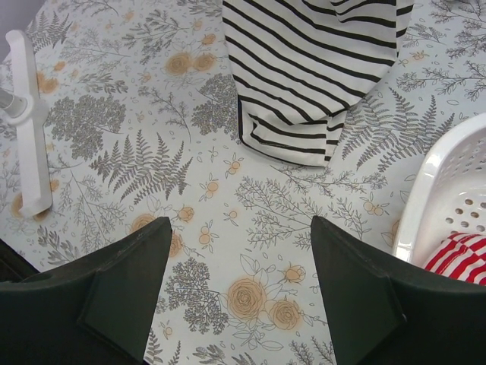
> Determine how far the end effector tips are from the red-striped garment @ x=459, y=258. I need it in cm. Roughly is fine.
19
